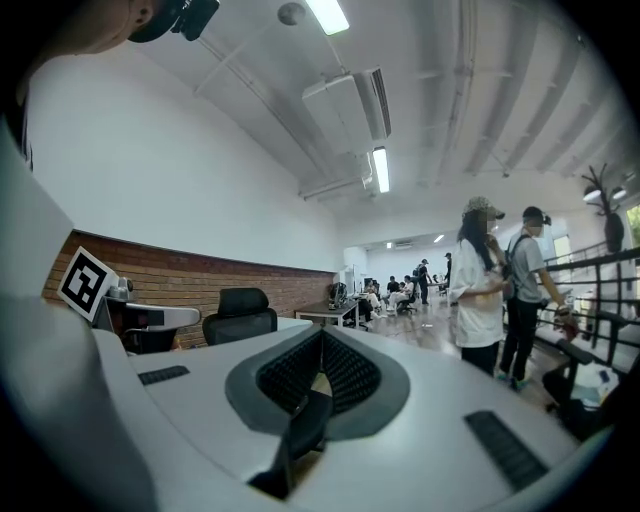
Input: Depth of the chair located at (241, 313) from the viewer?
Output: 2.8ft
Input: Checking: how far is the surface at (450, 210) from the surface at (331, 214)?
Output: 9.8ft
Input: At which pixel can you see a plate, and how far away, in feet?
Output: Not in view
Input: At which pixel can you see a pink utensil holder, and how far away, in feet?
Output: Can't see any pink utensil holder
